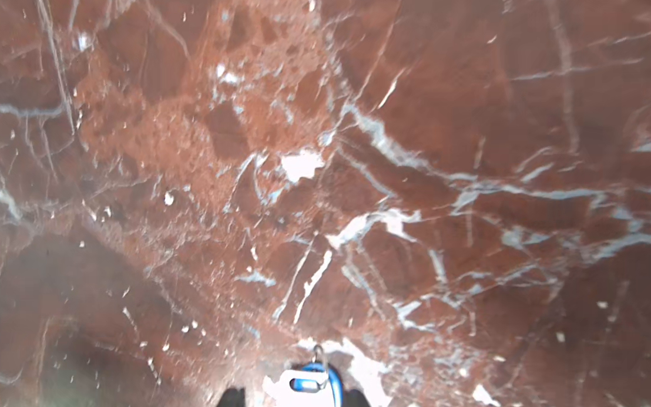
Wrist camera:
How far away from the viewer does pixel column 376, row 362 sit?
The depth is 18.0 cm.
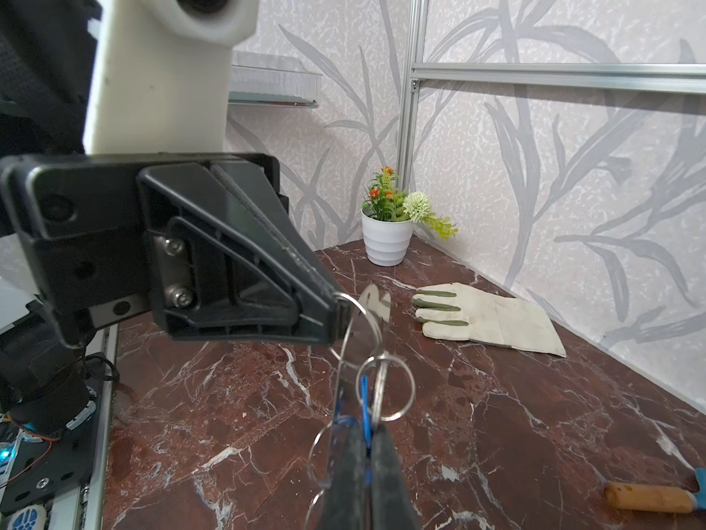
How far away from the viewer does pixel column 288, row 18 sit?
The depth is 59.9 cm.
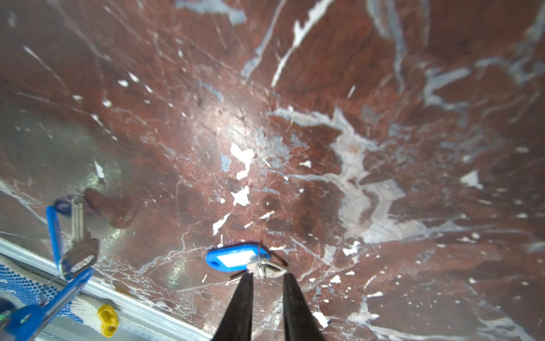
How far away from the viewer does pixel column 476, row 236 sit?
The depth is 8.6 cm.
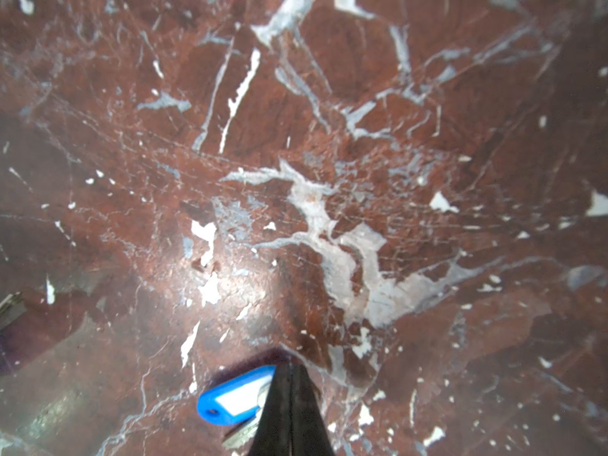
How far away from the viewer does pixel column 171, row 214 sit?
The depth is 10.4 cm.
